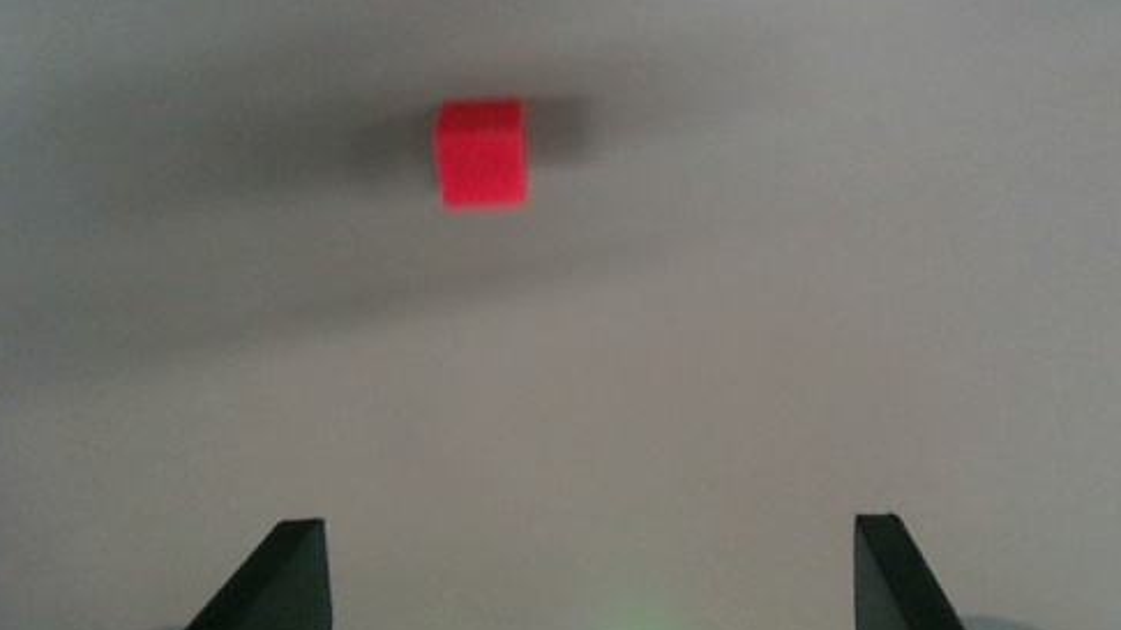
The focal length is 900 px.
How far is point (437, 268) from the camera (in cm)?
43.4
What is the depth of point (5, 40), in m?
0.362
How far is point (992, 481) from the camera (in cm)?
54.1
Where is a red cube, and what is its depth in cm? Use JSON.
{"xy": [478, 132], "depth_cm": 36.7}
